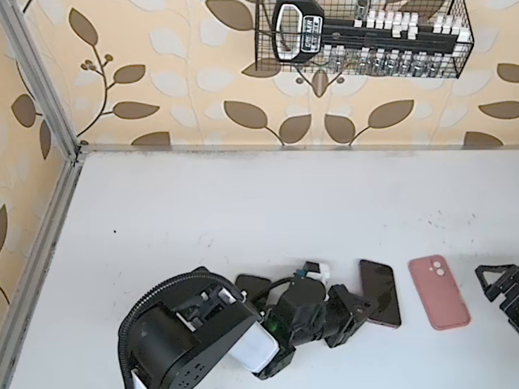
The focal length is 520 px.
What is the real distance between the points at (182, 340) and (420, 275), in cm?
59.8
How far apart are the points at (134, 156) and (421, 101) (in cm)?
67.9
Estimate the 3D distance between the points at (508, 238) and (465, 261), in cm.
11.2
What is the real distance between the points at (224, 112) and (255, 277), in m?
0.408
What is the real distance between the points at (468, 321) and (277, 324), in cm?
38.0
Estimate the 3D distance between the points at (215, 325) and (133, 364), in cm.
10.3
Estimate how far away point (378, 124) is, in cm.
120.9
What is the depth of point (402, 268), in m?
1.016
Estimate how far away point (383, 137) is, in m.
1.235
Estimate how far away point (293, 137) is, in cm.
124.6
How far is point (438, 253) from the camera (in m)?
1.048
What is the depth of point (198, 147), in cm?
124.8
